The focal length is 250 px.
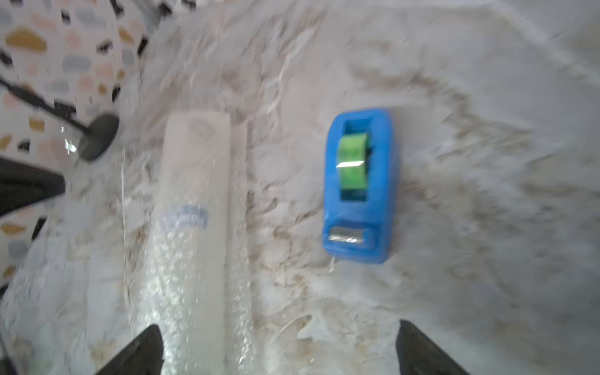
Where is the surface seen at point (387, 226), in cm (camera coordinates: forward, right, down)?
(20.6, 7.0, 3.0)

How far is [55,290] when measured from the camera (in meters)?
0.38

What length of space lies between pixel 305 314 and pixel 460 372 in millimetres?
164

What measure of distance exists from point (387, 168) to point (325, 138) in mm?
101

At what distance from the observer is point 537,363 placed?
15.9 centimetres

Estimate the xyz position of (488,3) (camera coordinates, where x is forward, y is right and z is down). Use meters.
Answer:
(0.272, 0.189, -0.173)

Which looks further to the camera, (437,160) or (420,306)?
(437,160)

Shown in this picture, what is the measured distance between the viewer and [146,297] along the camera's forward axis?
0.677 feet

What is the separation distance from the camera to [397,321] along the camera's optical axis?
0.19m

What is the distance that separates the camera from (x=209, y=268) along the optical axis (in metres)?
0.23

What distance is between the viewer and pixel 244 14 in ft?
1.52

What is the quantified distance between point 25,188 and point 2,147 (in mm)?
518

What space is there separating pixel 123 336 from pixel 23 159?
490 millimetres

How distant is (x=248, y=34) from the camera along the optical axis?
43.1cm

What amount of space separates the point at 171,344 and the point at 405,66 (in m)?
0.34

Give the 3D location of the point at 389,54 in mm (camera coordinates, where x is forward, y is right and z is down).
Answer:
(296, 100, -142)

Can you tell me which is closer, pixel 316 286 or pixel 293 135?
pixel 316 286

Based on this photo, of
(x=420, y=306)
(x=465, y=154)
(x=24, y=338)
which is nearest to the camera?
(x=420, y=306)

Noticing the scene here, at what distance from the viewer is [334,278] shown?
0.730 ft

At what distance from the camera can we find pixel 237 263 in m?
0.27

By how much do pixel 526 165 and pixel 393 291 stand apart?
134mm

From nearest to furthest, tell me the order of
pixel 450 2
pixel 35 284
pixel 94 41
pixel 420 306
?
pixel 420 306
pixel 450 2
pixel 35 284
pixel 94 41

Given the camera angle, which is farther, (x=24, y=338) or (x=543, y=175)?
(x=24, y=338)
